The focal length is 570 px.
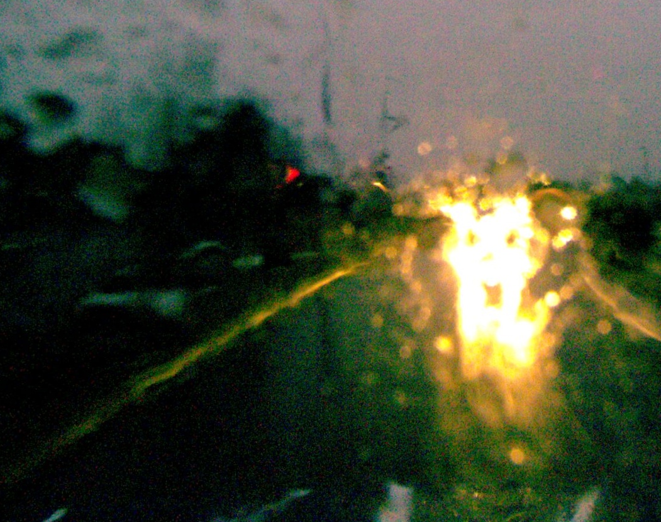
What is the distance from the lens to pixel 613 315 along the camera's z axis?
7490 millimetres

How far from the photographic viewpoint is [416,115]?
28.4m

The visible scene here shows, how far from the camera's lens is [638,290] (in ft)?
27.9

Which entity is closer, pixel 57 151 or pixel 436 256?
pixel 436 256

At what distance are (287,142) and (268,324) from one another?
2236 centimetres

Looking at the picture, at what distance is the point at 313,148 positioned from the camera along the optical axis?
102 feet

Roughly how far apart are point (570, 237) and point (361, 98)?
12344 millimetres

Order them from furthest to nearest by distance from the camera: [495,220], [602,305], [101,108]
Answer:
[495,220], [101,108], [602,305]

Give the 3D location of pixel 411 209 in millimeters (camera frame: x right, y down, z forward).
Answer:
(3633, -2228, 24426)

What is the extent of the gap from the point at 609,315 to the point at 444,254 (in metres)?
8.00

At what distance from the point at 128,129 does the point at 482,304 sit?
6318 mm

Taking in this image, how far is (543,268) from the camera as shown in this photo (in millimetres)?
12302

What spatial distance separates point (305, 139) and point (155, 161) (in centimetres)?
1905

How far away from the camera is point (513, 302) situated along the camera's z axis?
877 cm

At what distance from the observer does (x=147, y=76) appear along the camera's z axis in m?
10.2

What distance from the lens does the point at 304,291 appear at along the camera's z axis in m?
9.31

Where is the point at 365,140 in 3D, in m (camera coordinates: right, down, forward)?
(1.85, -6.00, 28.11)

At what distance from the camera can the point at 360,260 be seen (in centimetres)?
1344

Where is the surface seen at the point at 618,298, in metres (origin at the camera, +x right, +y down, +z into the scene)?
(4.27, 0.57, 8.05)

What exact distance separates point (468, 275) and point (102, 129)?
12295mm

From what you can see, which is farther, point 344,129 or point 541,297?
point 344,129

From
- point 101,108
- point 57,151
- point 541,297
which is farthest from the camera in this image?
point 57,151
